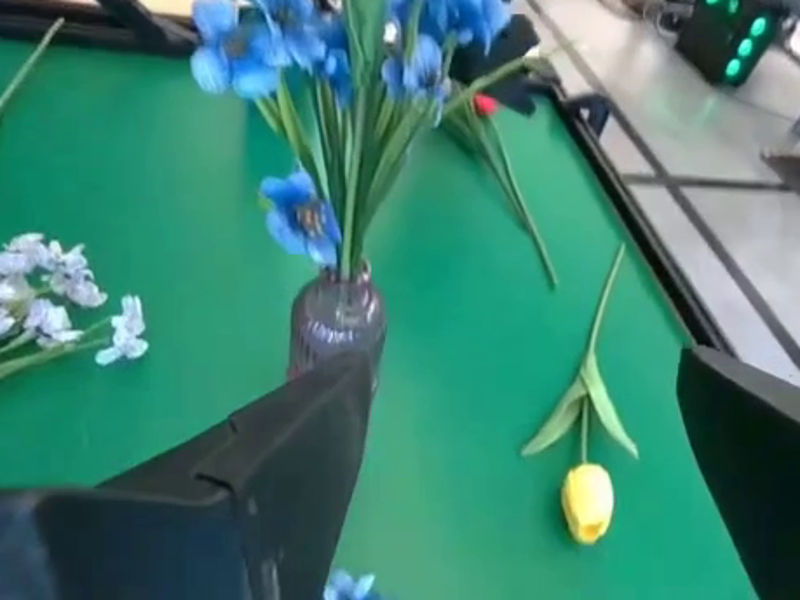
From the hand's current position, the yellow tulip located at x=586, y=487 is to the right.
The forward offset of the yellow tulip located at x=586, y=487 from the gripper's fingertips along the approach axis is 209 mm.
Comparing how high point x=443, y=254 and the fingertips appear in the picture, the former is higher.
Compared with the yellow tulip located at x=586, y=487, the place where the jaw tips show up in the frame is higher.
